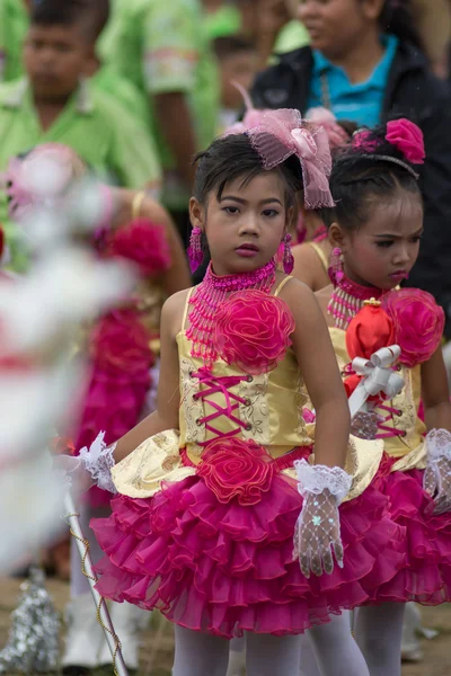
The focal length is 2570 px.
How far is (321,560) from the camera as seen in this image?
5.00 m

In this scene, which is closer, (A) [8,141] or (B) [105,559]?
(B) [105,559]

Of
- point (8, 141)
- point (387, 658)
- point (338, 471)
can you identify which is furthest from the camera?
point (8, 141)

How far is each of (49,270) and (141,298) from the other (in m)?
5.58

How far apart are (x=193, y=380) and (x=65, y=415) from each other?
8.80 ft

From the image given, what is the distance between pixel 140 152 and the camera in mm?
10578

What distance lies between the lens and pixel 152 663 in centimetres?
827

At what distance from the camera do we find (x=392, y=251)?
6.20m

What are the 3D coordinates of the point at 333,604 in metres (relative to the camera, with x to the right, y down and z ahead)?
(0.22, 0.54, 5.22)

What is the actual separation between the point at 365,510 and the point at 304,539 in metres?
0.44

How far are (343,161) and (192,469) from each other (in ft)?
4.28

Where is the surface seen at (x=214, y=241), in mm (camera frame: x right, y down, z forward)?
(-23, -204, 5441)

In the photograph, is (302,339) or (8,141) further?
(8,141)

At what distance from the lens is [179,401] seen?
573cm

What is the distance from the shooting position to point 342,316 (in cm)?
639

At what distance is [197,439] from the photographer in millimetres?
5500

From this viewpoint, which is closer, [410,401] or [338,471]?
[338,471]

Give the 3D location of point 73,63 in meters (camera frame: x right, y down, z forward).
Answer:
(-0.61, -1.10, 10.25)

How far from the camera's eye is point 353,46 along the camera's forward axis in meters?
8.99

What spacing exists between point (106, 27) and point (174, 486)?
690 cm

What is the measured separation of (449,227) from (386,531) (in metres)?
3.37

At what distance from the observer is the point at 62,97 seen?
34.2ft

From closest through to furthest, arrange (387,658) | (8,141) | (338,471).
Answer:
1. (338,471)
2. (387,658)
3. (8,141)
